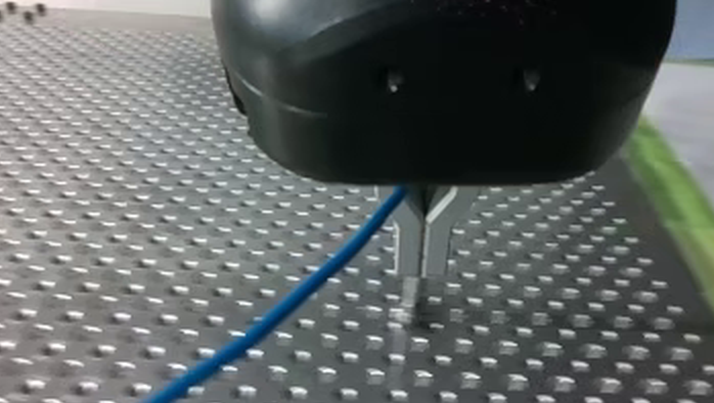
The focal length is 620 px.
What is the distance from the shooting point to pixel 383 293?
0.980 ft

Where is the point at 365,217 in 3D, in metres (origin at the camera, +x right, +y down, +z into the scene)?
(0.005, 0.009, 0.356)

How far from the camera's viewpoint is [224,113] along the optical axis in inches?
18.41

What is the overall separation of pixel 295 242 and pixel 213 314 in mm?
67

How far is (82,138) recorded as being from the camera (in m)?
0.419

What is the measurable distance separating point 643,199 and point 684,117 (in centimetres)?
18.0

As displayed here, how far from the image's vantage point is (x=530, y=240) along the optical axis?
1.135ft

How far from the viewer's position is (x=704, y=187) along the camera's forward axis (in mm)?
420

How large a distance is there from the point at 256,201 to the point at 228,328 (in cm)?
10.7

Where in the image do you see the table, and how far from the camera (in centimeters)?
(140, 170), 38.7 centimeters

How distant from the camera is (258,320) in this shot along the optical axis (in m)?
0.278

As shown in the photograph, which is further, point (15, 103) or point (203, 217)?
point (15, 103)

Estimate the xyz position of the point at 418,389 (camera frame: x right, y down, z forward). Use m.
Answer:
(0.025, 0.076, 0.248)

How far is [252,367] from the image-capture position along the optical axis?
25.4 centimetres

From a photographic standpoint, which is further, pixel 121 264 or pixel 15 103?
pixel 15 103

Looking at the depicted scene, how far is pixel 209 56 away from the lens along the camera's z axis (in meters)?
0.571

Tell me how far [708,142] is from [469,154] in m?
0.482

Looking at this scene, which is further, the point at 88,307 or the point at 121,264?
the point at 121,264
